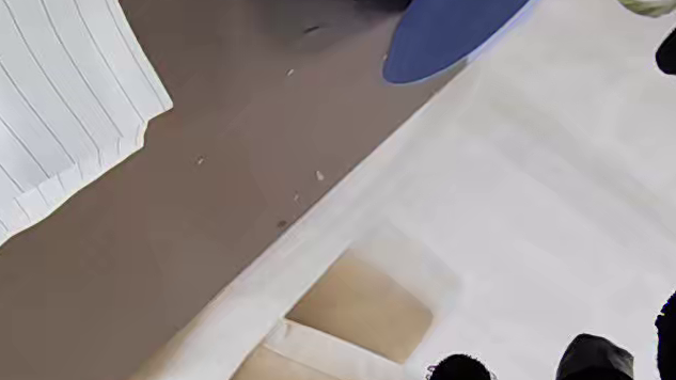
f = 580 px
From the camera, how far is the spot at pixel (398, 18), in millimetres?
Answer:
375 mm
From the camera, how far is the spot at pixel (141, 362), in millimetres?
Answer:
530 mm
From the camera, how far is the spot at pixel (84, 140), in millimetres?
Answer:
229 mm
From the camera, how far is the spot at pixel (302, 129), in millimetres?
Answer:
405 mm
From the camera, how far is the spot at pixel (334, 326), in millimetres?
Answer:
579 mm
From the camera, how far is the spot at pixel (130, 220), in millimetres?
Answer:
305 mm
